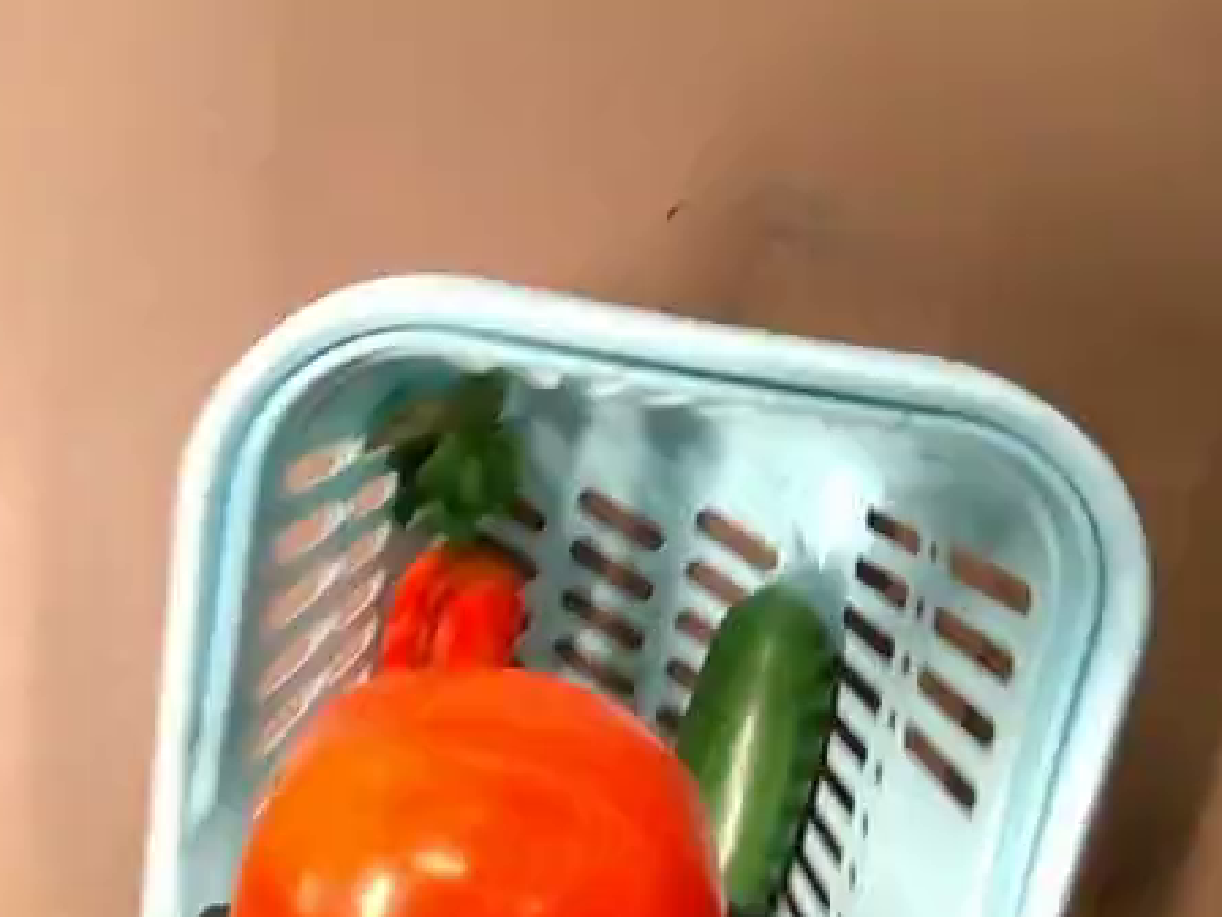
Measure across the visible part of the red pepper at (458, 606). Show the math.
Real span ≈ 4.2 cm
Edge pixels: (393, 606), (523, 606)
Span in pixels = 523 - 393 = 130 px
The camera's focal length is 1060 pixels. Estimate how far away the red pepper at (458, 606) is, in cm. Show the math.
Distance from the camera = focal length * real span / span in pixels = 1060 * 4.2 / 130 = 34.2 cm
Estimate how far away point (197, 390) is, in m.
0.36
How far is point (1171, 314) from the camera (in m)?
0.35
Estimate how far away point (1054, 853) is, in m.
0.23
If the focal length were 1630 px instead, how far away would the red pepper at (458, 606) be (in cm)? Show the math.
Distance from the camera = focal length * real span / span in pixels = 1630 * 4.2 / 130 = 52.7 cm
